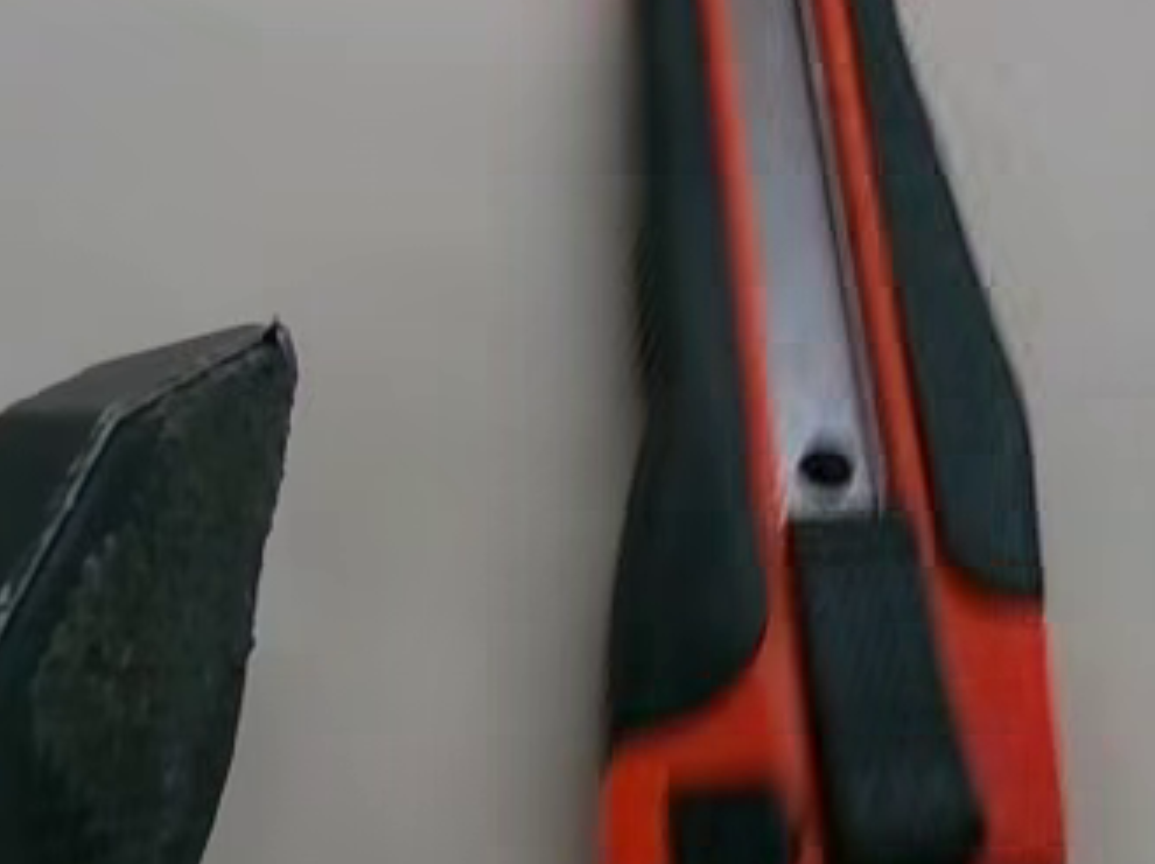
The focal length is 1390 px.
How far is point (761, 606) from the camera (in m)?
0.119
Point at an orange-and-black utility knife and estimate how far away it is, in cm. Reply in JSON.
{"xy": [831, 785], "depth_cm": 11.1}
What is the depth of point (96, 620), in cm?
6.6
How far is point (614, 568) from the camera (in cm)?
13.0
